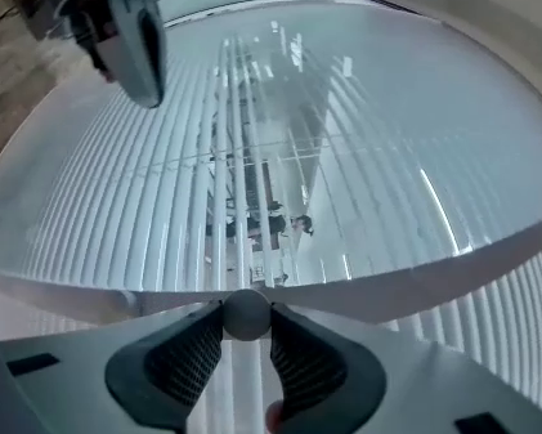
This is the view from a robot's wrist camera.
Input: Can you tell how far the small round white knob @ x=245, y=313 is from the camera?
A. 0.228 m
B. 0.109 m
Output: B
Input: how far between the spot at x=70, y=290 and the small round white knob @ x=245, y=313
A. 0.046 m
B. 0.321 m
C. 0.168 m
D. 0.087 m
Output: C
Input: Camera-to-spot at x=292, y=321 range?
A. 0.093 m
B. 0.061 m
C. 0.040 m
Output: A
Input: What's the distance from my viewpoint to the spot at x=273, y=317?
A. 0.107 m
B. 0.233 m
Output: A
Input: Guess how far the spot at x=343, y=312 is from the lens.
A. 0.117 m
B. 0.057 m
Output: A
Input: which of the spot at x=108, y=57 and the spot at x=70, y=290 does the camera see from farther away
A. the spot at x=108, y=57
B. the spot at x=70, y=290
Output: B
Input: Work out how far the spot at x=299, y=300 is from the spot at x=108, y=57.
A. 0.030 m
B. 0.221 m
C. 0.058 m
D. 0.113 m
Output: B
